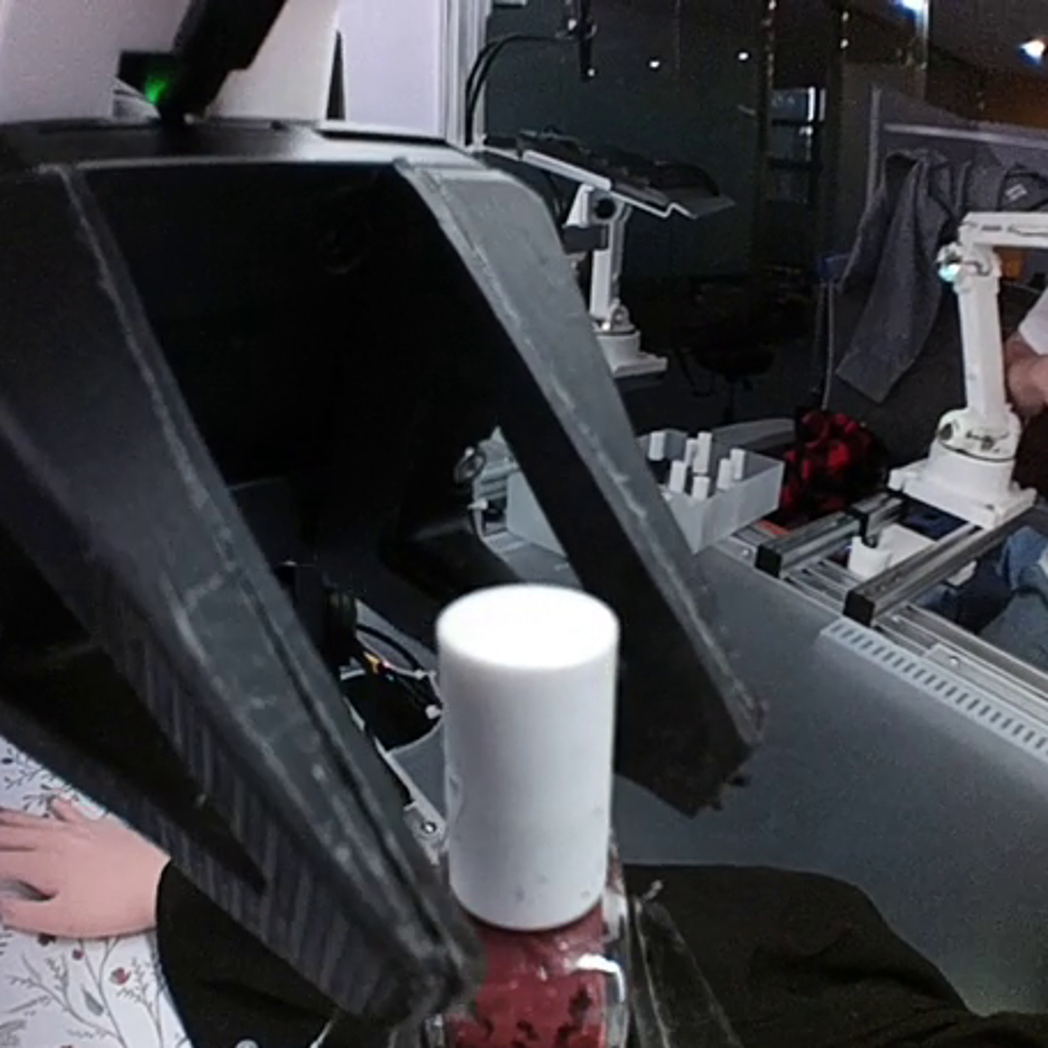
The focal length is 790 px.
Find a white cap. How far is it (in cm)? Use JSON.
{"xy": [528, 655], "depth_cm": 6.2}
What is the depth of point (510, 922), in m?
0.07
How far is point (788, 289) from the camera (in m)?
3.86
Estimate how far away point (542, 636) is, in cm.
6.5
